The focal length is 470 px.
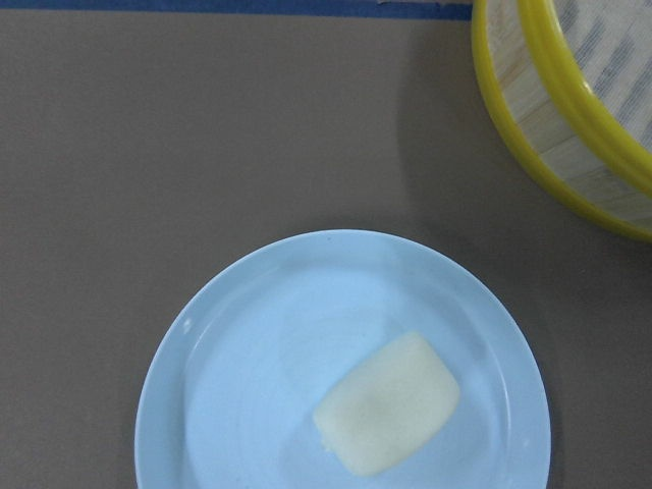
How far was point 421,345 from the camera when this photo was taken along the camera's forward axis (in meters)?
0.218

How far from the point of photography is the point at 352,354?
8.67 inches

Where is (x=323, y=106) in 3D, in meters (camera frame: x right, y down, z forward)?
(-0.001, -0.069, 0.235)

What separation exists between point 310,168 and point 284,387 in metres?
0.105

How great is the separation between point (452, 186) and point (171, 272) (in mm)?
143

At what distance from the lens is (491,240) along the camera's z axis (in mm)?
232

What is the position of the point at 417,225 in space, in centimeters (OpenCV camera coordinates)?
(4.5, -1.0, 23.1)

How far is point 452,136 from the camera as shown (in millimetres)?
235

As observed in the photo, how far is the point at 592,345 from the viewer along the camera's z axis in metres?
0.230

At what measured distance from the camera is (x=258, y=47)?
0.236 metres

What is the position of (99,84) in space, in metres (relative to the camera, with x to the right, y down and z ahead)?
(-0.112, -0.080, 0.232)

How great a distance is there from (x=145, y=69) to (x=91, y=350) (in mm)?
139

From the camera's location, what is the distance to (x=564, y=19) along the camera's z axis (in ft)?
0.705

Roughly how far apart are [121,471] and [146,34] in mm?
211

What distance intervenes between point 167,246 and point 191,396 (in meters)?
0.071

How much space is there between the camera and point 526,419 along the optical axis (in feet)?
0.697

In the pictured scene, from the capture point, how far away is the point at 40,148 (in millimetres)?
229

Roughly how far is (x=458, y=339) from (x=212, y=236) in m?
0.126
